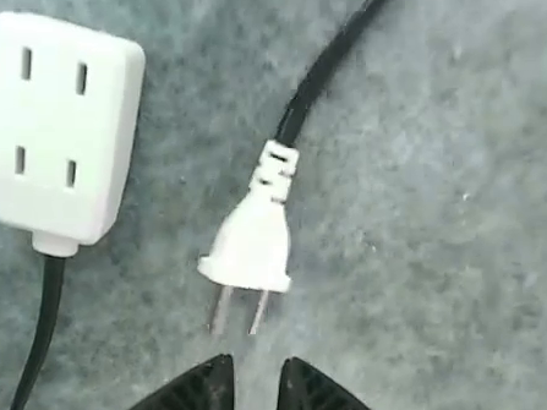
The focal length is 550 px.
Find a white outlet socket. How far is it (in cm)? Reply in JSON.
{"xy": [61, 120], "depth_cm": 12.7}
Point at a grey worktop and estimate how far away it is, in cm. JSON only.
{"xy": [513, 236], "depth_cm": 15.7}
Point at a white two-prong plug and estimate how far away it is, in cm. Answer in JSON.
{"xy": [250, 249], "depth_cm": 14.6}
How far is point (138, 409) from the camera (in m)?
0.102
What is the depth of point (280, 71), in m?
0.141
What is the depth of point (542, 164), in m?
0.150
